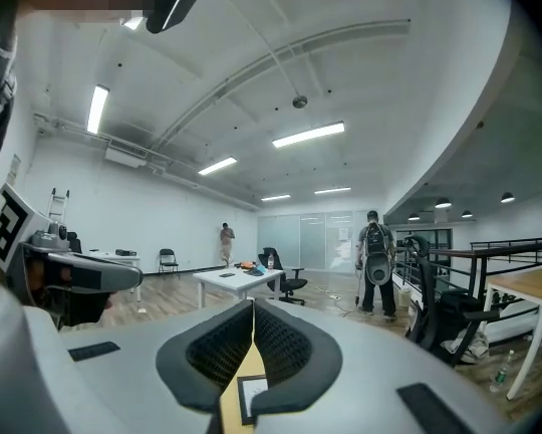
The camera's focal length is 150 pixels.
can see the backpack:
YES.
shallower of pixel (272, 208) and pixel (161, 248):
Pixel (161, 248).
estimated depth of pixel (338, 297):
2.86 m.
